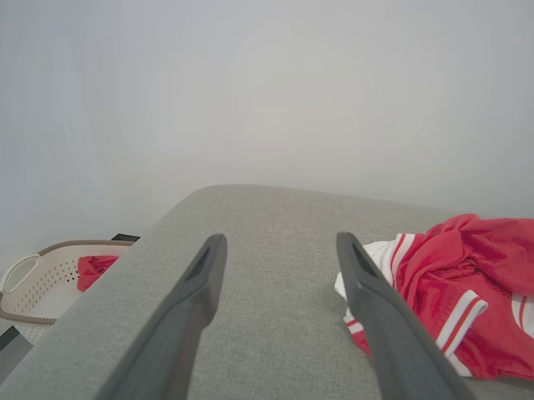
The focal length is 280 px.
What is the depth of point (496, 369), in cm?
20.8
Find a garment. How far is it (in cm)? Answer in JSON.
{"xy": [490, 281], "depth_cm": 26.9}
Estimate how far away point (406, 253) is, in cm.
27.5
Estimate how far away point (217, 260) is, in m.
0.09
